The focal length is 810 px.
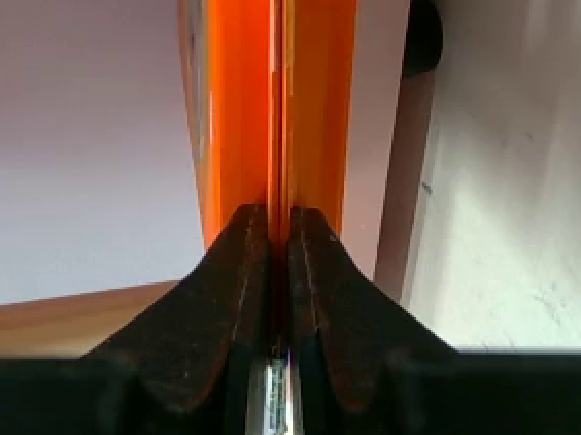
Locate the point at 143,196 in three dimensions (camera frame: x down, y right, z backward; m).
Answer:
(-0.012, -0.078, -0.430)

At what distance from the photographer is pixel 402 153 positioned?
0.246 meters

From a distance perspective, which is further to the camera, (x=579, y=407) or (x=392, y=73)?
(x=392, y=73)

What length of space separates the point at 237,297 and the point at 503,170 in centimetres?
10.5

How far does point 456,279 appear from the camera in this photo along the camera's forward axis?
223 mm

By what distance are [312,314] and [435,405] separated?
6.1 centimetres

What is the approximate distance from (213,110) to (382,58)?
8.0 centimetres

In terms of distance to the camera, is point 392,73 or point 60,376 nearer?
point 60,376

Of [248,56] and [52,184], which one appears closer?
[248,56]

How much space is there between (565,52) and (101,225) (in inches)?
12.64

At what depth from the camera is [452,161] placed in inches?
8.42

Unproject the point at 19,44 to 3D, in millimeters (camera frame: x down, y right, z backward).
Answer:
(-78, -122, -357)

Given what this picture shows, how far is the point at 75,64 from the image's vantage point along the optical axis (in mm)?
370

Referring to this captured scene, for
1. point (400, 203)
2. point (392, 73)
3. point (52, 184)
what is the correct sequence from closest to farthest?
point (392, 73)
point (400, 203)
point (52, 184)

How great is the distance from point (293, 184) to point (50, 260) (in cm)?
33.2

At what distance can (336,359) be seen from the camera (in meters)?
0.081

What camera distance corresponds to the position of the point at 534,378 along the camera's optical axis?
0.112 ft

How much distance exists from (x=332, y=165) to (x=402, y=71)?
84mm

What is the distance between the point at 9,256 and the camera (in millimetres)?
432

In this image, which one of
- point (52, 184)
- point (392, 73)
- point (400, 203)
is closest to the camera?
point (392, 73)

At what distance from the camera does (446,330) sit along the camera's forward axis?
23.4 cm

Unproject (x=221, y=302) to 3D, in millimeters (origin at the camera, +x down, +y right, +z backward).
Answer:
(10, -8, -100)

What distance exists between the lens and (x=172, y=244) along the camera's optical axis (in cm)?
45.5
